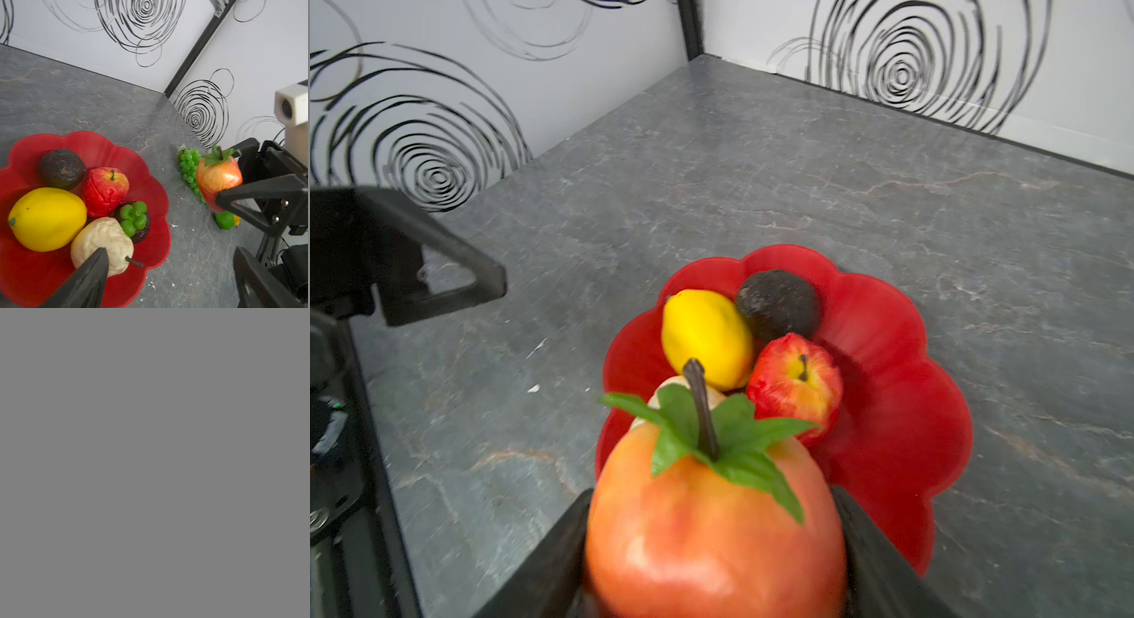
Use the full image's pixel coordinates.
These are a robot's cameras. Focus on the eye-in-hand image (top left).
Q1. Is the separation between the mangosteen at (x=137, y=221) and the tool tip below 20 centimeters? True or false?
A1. True.

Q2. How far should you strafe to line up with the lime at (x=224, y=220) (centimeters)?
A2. 14.1 centimeters right.

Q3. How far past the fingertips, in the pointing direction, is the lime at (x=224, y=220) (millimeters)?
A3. Approx. 269 millimeters.

